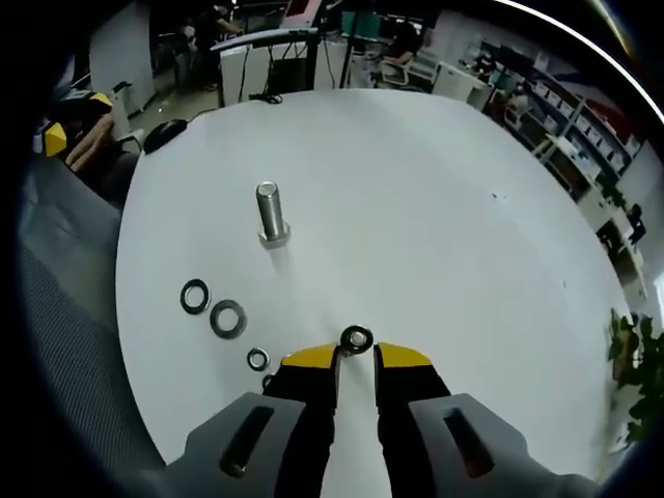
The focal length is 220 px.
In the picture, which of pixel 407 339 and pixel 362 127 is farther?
pixel 362 127

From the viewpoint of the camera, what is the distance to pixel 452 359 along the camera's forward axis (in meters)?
0.175

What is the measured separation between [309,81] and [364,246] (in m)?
0.743

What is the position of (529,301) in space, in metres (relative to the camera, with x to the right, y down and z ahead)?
(0.255, 0.075, 0.222)

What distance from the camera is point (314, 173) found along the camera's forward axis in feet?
0.919

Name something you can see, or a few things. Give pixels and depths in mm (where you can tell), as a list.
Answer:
- dark-rimmed silver washer (356, 337)
- plain white table (436, 208): 280 mm
- threaded stud (270, 214): 180 mm

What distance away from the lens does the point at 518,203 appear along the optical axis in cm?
34.3

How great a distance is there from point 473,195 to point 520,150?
1.799 ft

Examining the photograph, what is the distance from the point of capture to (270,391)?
6.5 cm

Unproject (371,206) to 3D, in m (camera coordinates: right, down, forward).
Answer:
(0.030, -0.049, 0.261)

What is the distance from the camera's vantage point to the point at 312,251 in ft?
0.710

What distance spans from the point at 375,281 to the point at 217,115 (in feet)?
1.573

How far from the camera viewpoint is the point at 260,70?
1.367m

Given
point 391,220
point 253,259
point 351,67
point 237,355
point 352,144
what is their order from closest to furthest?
point 237,355
point 253,259
point 391,220
point 352,144
point 351,67

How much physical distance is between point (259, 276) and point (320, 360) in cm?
13.1

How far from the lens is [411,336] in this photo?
18.4cm

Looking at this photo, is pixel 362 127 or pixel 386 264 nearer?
pixel 386 264

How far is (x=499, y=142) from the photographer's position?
52.3 centimetres
